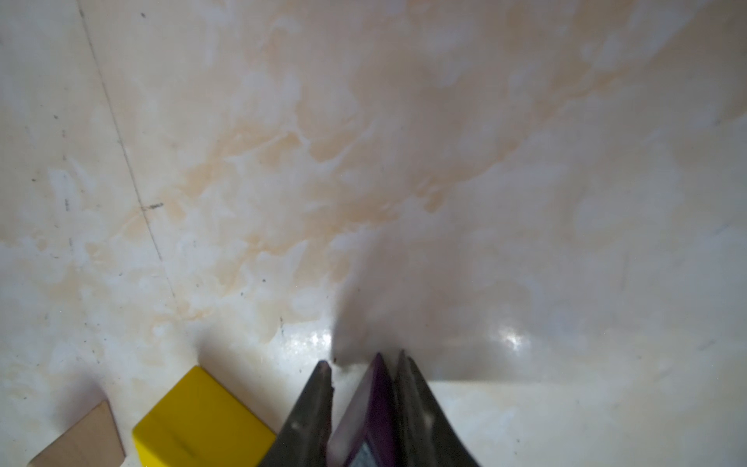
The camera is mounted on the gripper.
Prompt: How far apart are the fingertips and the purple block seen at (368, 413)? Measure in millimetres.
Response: 16

